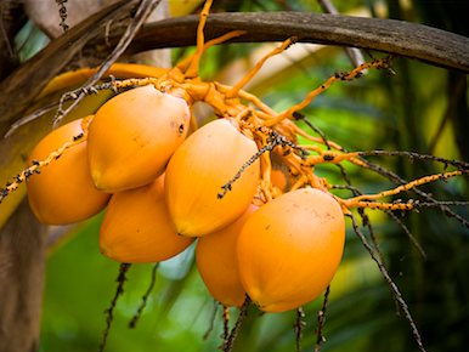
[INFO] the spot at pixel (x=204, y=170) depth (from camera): 192 cm.
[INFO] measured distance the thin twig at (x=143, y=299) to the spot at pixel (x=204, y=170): 45 cm.
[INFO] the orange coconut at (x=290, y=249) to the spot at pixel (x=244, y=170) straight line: 14 cm.
